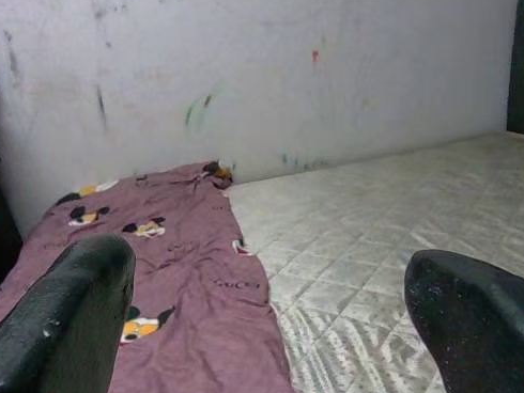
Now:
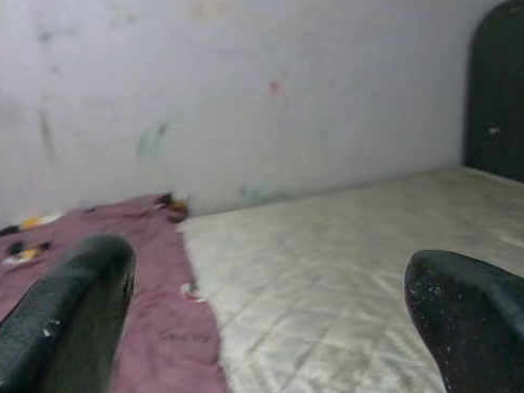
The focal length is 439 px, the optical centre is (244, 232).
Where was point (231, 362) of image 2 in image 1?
[281, 305]
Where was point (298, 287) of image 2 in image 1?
[340, 243]
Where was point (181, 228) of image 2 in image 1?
[227, 193]
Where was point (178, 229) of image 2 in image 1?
[224, 194]
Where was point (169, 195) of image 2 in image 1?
[215, 163]
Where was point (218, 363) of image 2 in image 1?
[269, 305]
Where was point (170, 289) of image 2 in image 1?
[221, 245]
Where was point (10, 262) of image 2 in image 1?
[74, 224]
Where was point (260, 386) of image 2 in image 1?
[307, 324]
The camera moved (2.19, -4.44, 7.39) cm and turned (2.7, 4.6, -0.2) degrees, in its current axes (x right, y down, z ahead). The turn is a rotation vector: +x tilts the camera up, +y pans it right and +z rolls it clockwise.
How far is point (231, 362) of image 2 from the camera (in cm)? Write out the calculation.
In image 1: (281, 305)
Lens distortion: small
Corrected for the turn = (281, 305) rotated by (-2.7, -4.6, 0.2) degrees = (246, 326)
Disparity in y = 326 − 362 = -36 px
Pixels from centre = 326 − 232 = 94 px
Depth = (focal length × move down − pixels from centre × move ahead) ÷ disparity = (439 × (-4.44) − 94 × 7.39) ÷ (-36) = (-1949.16 − 694.66) ÷ (-36) = -2643.82 ÷ (-36) = 73.4 cm
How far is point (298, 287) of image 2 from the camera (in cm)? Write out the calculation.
In image 1: (340, 243)
Lens distortion: small
Corrected for the turn = (340, 243) rotated by (-2.7, -4.6, 0.2) degrees = (304, 264)
Disparity in y = 264 − 287 = -23 px
Pixels from centre = 264 − 232 = 32 px
Depth = (focal length × move down − pixels from centre × move ahead) ÷ disparity = (439 × (-4.44) − 32 × 7.39) ÷ (-23) = (-1949.16 − 236.48) ÷ (-23) = -2185.64 ÷ (-23) = 95.0 cm
